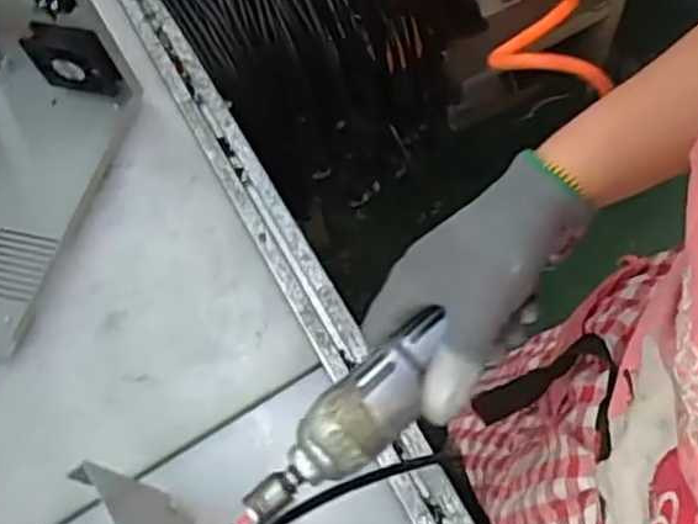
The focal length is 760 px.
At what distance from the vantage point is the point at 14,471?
26.09 inches

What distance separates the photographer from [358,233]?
1502mm

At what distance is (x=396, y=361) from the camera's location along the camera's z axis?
0.41 m

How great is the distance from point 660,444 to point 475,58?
105.9 centimetres

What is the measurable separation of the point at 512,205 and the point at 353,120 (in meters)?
0.61

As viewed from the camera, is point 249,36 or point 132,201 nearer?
point 132,201

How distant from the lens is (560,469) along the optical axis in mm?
425

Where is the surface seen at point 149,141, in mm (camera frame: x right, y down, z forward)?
(-193, -123, 773)

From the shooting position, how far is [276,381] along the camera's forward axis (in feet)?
2.17

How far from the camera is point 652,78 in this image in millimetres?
380

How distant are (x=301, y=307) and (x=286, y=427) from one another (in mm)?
98

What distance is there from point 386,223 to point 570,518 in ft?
3.64

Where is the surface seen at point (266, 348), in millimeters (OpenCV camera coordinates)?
(-65, 68, 676)

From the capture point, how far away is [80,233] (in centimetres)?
73.9

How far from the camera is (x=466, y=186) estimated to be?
1.47 m

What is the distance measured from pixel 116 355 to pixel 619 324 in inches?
17.06

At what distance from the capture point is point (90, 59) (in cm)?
71.4

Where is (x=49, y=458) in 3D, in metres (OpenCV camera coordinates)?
(-0.230, 0.147, 0.664)

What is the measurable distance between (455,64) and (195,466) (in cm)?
85.3
